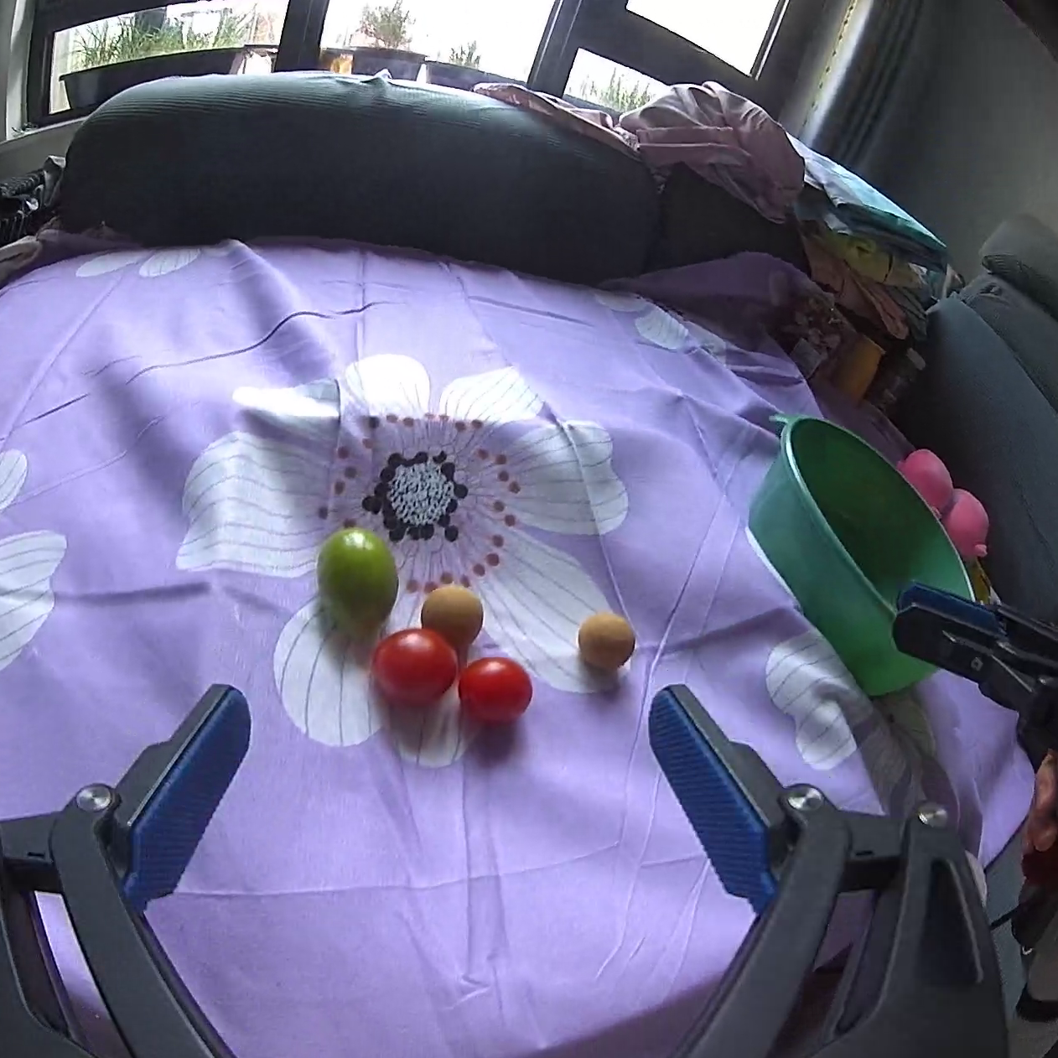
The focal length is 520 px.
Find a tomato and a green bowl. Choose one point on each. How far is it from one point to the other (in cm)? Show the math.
Tomato: at (413, 667), depth ~ 18.4 cm
Green bowl: at (870, 516), depth ~ 31.6 cm
Offset across the image ~ 35.9 cm
Depth offset = 31.6 - 18.4 = 13.2 cm
Distance = sqrt(offset across the image**2 + depth offset**2) = sqrt(35.9**2 + 13.2**2) = 38.2 cm
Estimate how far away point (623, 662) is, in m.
0.218
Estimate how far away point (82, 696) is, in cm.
15.1
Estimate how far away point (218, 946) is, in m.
0.102
